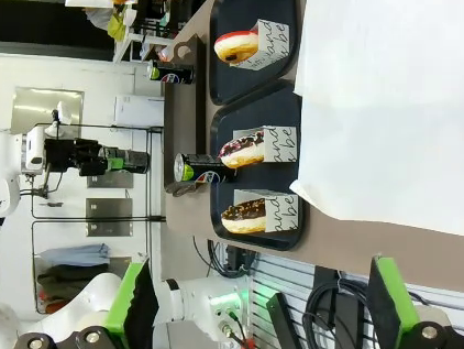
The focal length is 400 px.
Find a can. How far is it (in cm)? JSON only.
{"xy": [166, 73], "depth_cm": 96.3}
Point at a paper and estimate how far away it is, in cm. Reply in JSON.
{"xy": [422, 129], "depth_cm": 37.4}
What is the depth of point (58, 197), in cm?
440.6
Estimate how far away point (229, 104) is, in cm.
80.8
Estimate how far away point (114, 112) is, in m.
4.654
